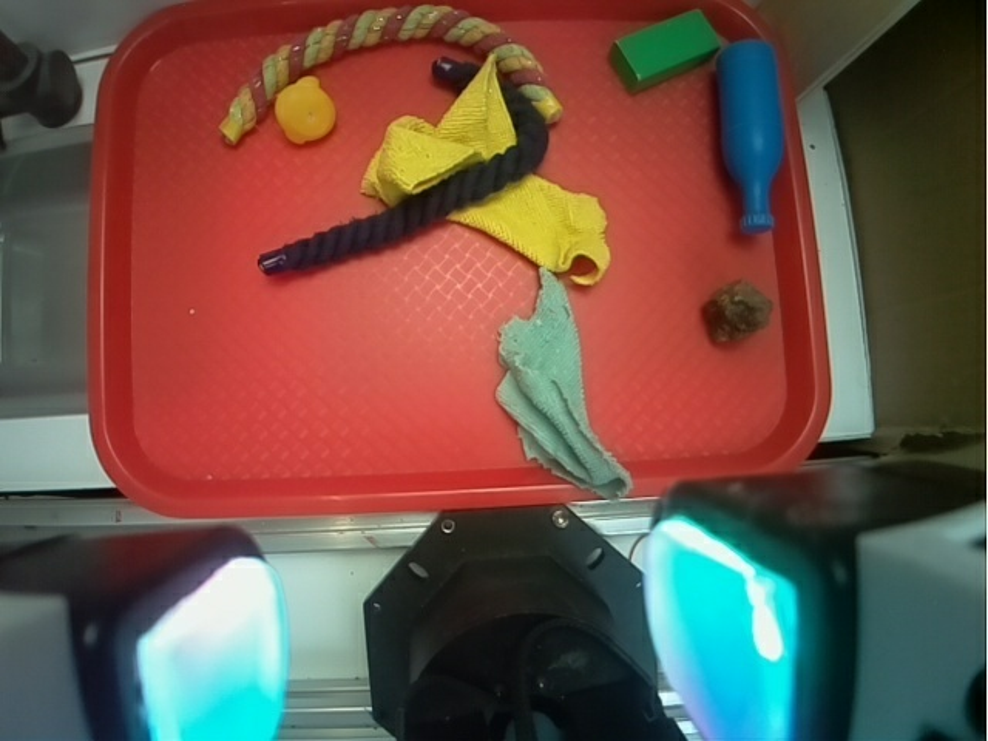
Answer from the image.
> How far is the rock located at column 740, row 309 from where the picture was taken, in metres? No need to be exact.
0.26 metres
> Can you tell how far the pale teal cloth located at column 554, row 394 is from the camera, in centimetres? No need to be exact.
25 centimetres
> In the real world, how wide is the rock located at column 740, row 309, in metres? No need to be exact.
0.04 metres
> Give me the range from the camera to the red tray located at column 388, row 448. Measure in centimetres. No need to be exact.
28 centimetres
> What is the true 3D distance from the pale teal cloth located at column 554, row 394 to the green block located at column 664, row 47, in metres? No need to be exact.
0.22 metres
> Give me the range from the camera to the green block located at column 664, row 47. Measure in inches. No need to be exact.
11 inches
